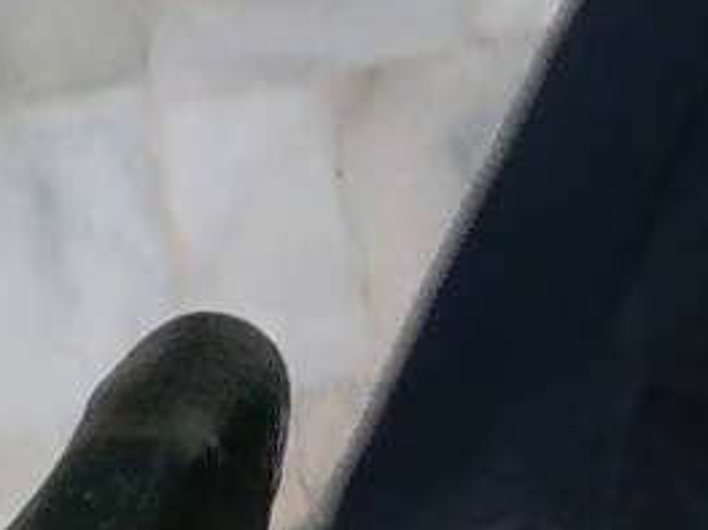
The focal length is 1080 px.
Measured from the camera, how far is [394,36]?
85.9 centimetres

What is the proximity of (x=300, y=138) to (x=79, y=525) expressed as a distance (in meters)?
0.797

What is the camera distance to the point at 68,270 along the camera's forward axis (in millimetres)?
876

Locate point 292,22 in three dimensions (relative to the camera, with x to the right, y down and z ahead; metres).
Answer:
(-0.048, -0.192, 0.887)

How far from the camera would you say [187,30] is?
912 mm

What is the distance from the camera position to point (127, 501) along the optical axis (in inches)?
2.67

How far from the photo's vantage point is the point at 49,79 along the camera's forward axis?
93.5 centimetres

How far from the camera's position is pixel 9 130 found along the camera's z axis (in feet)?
3.054

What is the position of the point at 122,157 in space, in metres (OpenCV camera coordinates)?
(-0.184, -0.084, 0.893)

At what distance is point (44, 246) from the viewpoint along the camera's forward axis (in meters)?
0.889

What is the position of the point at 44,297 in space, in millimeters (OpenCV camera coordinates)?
(-243, 28, 875)

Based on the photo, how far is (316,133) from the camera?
853mm

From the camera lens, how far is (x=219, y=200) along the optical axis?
0.858 meters
